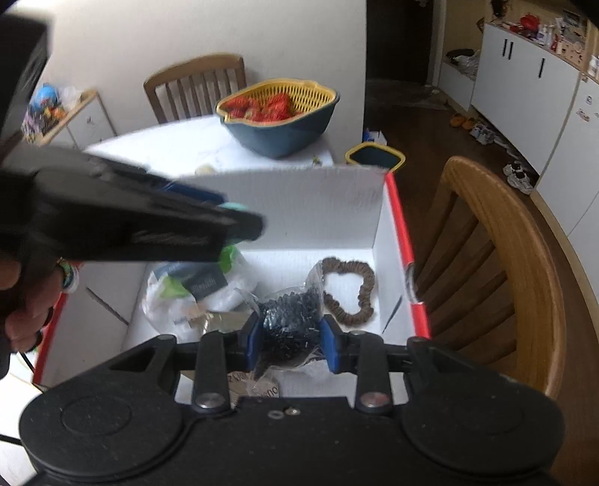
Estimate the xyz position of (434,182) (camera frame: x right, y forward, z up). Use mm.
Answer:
(845, 1478, 435)

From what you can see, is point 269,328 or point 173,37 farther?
point 173,37

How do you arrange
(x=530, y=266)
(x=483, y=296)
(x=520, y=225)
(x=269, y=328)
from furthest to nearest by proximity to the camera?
(x=483, y=296) → (x=520, y=225) → (x=530, y=266) → (x=269, y=328)

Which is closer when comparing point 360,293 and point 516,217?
point 360,293

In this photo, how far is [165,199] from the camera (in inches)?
4.03

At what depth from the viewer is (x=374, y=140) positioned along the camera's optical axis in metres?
1.417

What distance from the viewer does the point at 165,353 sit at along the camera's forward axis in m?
0.078

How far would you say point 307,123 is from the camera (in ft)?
1.220

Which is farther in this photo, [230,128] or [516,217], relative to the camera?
[230,128]

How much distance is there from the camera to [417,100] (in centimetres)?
211.9

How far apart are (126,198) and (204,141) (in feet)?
1.518

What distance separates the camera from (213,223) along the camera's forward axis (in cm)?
10.5

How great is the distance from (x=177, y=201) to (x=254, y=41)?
3.961 ft

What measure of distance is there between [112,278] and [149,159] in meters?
0.328

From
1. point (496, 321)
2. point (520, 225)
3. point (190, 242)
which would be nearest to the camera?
point (190, 242)

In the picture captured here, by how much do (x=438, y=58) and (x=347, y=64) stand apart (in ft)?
6.345

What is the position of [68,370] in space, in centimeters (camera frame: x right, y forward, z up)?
(-19.6, 16.8, -10.1)

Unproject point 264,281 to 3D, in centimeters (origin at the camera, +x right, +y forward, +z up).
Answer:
(-3.0, 29.3, -2.7)

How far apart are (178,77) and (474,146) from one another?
2058 mm

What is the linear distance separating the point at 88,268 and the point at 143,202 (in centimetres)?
18.9

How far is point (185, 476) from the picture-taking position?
0.110ft

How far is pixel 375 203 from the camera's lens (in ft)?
0.820

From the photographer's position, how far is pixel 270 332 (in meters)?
0.129
